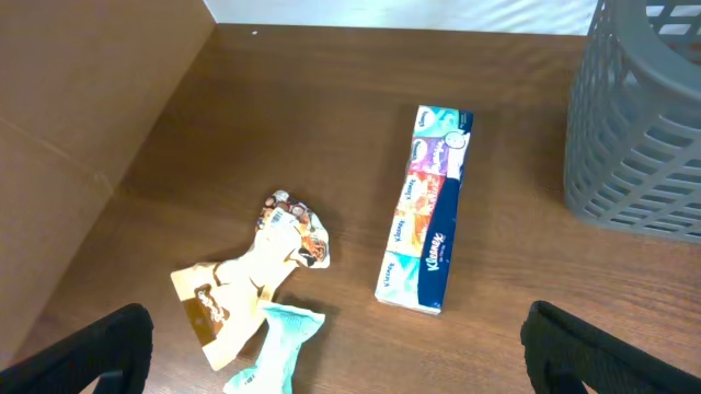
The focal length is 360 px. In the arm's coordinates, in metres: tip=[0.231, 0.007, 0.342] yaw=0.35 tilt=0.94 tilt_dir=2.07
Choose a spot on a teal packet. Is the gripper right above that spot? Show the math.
Teal packet: pixel (296, 323)
Where the gripper would land: (410, 367)
Gap right in the image ≈ -0.128 m
Gap up in the image ≈ 0.046 m
Image right, in the arm's axes = (cos(yaw), sin(yaw)) = (cos(0.35), sin(0.35)) = (0.939, 0.343)
Image up, in the arm's axes = (-sin(yaw), cos(yaw)) = (-0.343, 0.939)
Move = gap right * image right + gap up * image up = -0.128 * (0.939, 0.343) + 0.046 * (-0.343, 0.939) = (-0.136, -0.001) m
Goal = tip + move = (0.231, 0.007) + (-0.136, -0.001) = (0.095, 0.006) m
Distance to move = sqrt((-0.136)^2 + (-0.001)^2) = 0.136 m
Lined up (within 0.02 m)? 0.136 >= 0.02, so no
